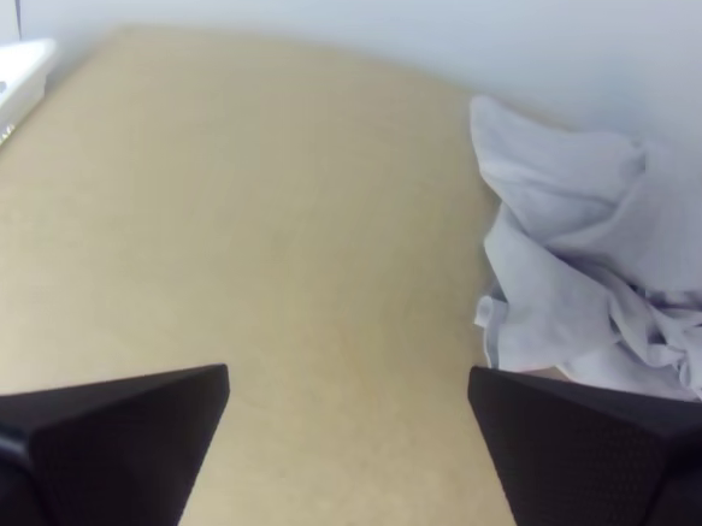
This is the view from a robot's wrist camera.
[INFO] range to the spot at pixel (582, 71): 58 cm.
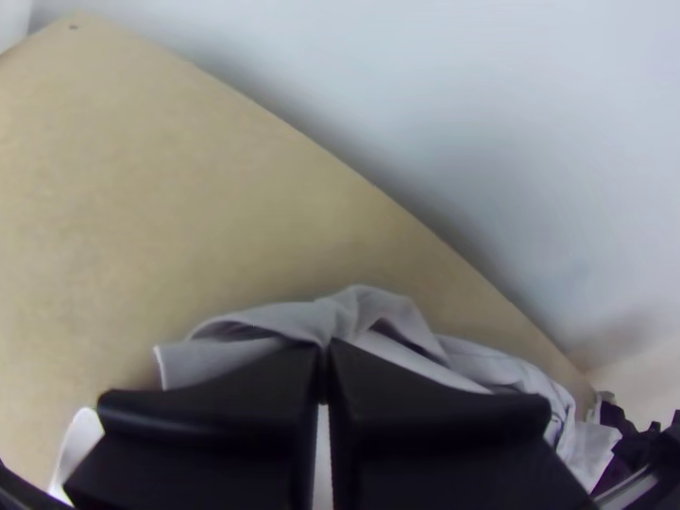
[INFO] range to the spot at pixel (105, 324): 11 cm.
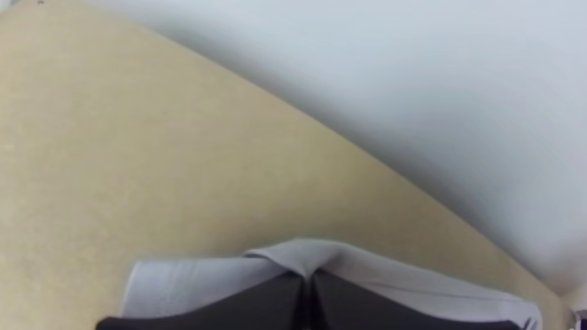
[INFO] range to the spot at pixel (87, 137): 14 cm.
